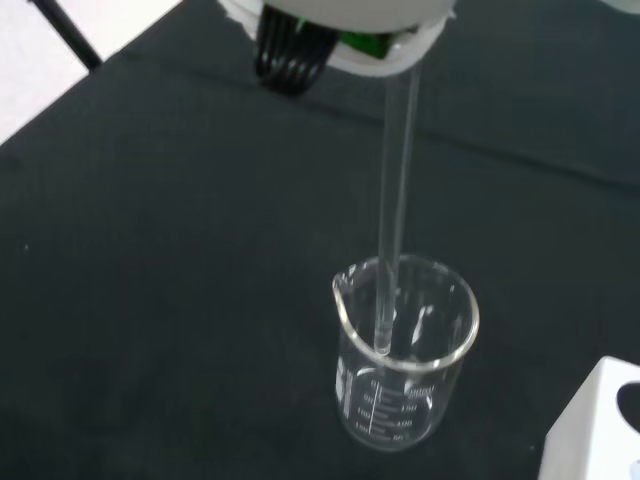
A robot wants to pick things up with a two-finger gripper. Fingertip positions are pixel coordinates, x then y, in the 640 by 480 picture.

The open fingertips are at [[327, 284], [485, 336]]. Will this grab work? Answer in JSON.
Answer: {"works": true}

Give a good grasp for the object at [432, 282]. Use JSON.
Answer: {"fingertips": [[311, 316], [484, 355]]}

